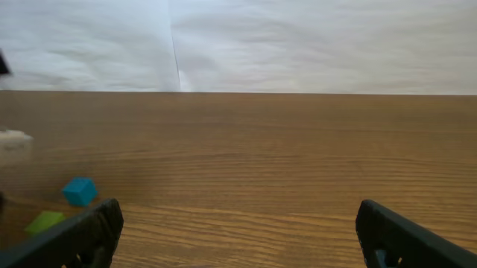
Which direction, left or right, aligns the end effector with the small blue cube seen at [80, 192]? Left.
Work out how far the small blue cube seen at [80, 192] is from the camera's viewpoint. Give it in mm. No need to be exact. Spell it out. Three hundred nineteen millimetres.
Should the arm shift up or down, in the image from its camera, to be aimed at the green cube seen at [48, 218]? Down.
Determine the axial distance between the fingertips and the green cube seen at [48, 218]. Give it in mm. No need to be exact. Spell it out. One hundred twenty-five millimetres.
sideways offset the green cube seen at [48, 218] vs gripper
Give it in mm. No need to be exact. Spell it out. Two hundred twenty-one millimetres left.
